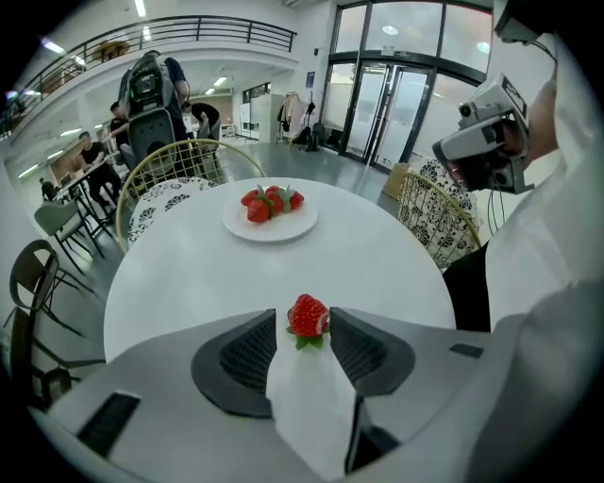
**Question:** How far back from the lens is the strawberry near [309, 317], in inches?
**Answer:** about 4.1 in

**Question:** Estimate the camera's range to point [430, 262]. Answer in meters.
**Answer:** about 0.191 m

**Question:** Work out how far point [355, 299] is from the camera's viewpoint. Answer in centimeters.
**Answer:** about 14.4 cm

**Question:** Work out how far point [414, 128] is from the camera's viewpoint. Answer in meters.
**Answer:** about 1.924 m

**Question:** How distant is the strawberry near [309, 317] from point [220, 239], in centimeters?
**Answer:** about 15.6 cm

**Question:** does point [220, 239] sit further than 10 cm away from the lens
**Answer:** yes

